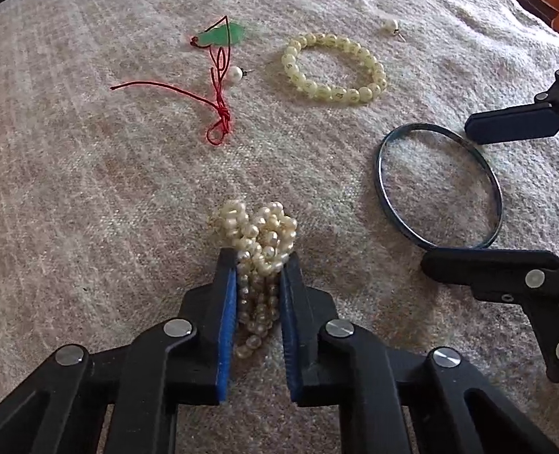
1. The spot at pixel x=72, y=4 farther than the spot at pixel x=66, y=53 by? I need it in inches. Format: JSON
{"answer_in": 1.2}
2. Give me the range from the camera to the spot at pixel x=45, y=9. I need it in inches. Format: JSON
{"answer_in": 7.9}
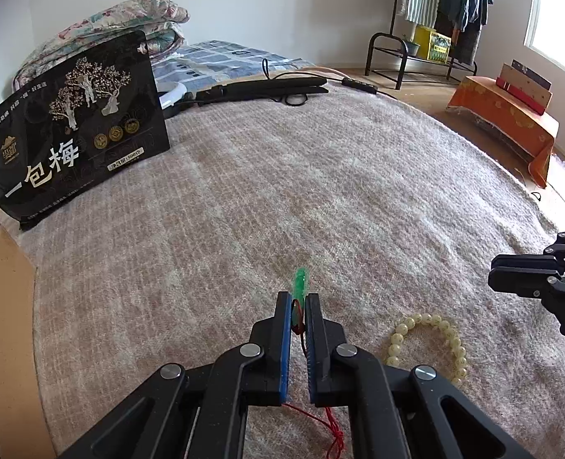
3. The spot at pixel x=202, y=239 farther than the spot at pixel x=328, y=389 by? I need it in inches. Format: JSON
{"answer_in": 4.6}
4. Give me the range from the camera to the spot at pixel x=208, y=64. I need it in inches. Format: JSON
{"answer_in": 24.7}
